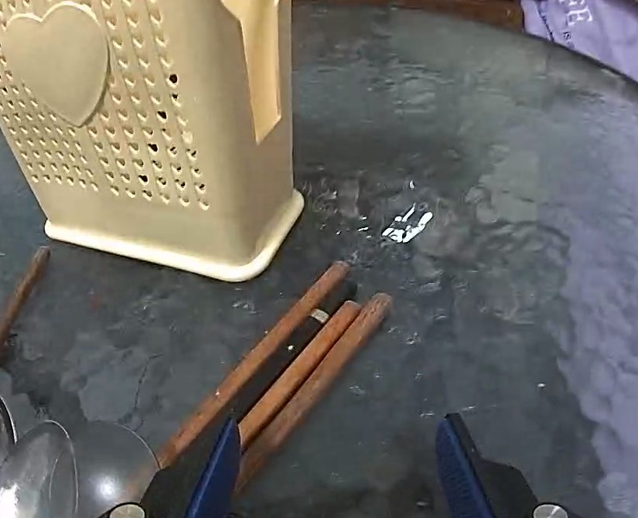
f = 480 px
Looking through the camera, the surface at 532,22 is about fifty-five centimetres away.
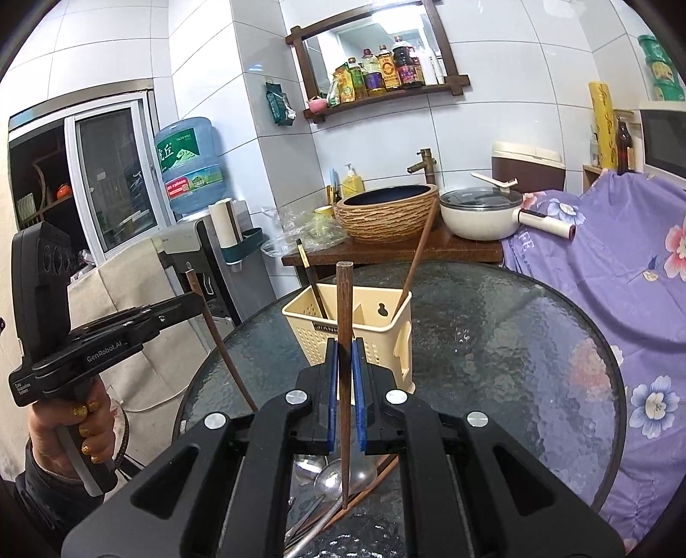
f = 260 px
Looking through the camera, the surface at 431,386 is about thirty-four centimetres away.
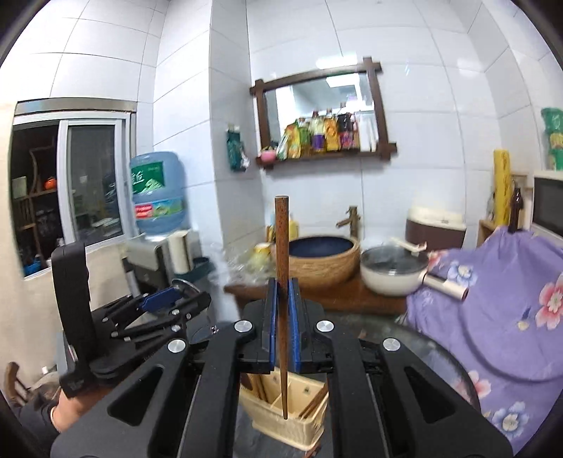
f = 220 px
Looking through the camera, the surface at 308,177 is about one hundred seventeen centimetres away.
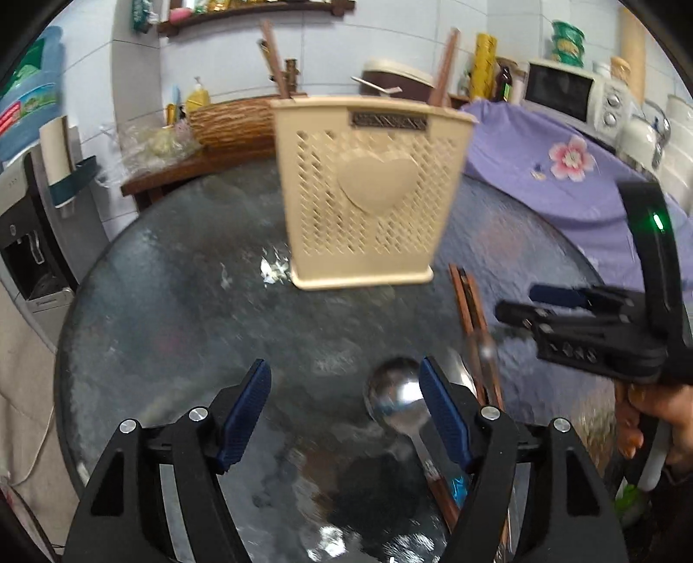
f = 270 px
Looking through the camera, the surface at 273,283 is about twenty-four centimetres away.
